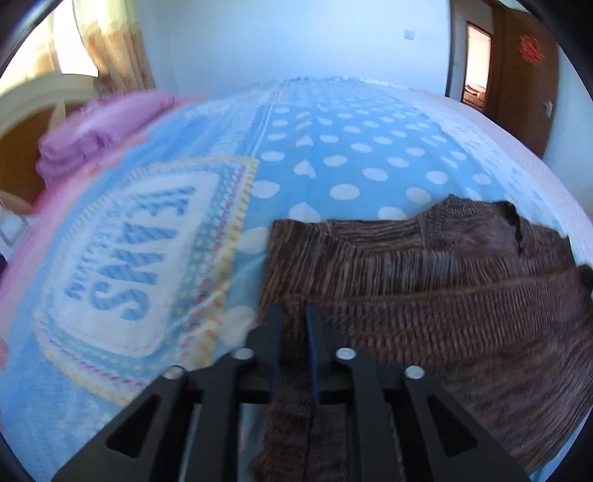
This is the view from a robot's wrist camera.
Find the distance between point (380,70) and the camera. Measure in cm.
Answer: 132.1cm
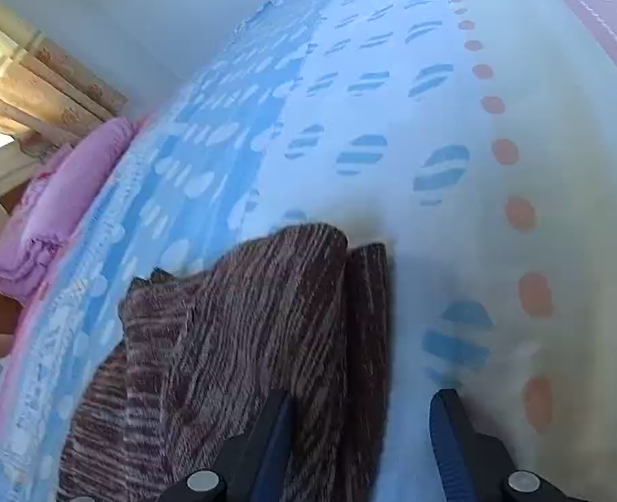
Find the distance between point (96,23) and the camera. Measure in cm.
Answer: 181.1cm
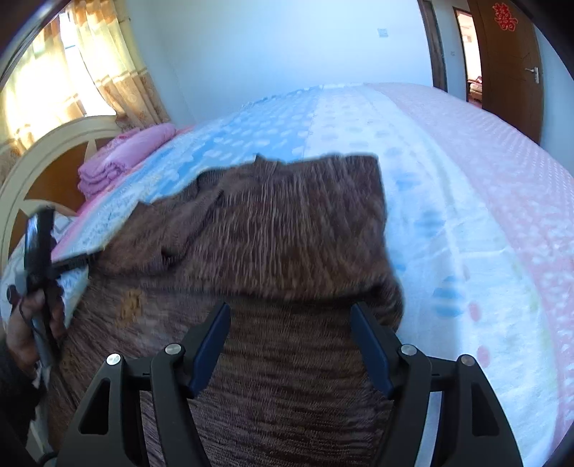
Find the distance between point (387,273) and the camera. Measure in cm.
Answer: 13.2cm
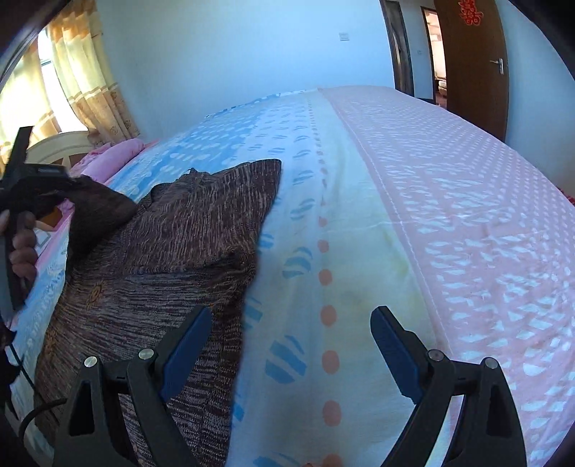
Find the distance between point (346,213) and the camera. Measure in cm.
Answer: 20.5cm
